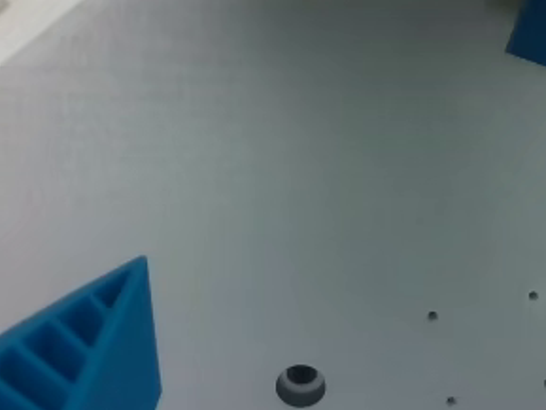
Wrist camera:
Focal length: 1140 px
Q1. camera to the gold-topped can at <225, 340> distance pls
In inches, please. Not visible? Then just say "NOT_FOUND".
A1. NOT_FOUND

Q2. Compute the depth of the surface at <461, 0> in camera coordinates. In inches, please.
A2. 14.1 in

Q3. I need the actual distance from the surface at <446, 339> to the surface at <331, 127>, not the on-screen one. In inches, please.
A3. 3.5 in

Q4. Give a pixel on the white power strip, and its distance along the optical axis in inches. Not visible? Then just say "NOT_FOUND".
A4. NOT_FOUND

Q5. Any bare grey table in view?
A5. Yes

